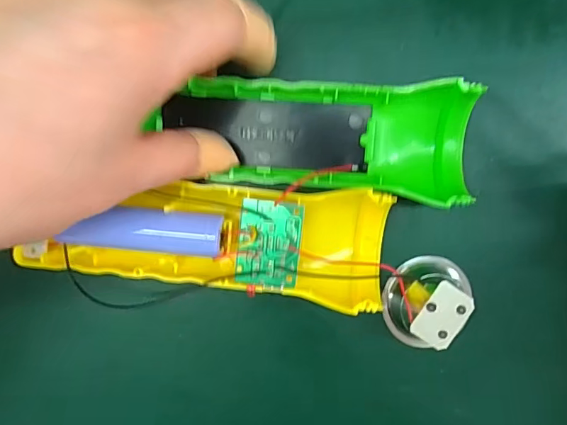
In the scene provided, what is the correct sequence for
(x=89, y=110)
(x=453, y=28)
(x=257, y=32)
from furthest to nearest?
(x=453, y=28) → (x=257, y=32) → (x=89, y=110)

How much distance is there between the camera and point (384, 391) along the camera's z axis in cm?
22.2

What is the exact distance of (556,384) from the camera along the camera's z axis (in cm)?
22.4

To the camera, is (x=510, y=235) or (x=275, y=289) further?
(x=510, y=235)

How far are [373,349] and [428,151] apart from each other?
10.0cm

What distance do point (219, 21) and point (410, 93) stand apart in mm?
85

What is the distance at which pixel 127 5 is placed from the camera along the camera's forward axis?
0.402 feet

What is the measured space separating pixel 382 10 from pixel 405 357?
0.166 meters

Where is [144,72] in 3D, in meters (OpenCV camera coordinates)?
(-0.037, -0.038, 0.126)

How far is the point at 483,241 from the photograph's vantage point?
8.60 inches

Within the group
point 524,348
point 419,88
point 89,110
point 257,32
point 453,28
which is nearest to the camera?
point 89,110

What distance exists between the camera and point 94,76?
0.386 feet

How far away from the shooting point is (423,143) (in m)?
0.207

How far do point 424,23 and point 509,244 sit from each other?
115 mm

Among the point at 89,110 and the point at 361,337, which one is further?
the point at 361,337

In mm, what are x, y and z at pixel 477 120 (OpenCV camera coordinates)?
(93, -44, 209)

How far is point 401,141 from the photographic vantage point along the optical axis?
20.4 cm

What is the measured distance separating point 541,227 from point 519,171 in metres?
0.032

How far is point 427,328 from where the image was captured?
19.4 cm

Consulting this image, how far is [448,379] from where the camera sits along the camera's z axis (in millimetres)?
224

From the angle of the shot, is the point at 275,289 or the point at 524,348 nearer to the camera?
the point at 275,289

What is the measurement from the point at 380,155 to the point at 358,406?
0.124m

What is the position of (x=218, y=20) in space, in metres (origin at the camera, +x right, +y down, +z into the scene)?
(-0.020, -0.059, 0.140)
